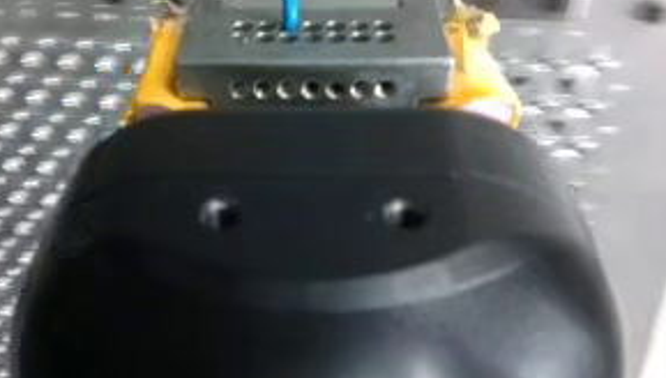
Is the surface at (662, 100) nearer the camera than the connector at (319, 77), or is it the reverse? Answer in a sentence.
The connector at (319, 77) is nearer.
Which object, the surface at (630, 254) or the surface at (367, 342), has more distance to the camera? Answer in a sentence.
The surface at (630, 254) is farther.
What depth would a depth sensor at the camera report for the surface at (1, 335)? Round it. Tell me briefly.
Roughly 0.43 m from the viewpoint.
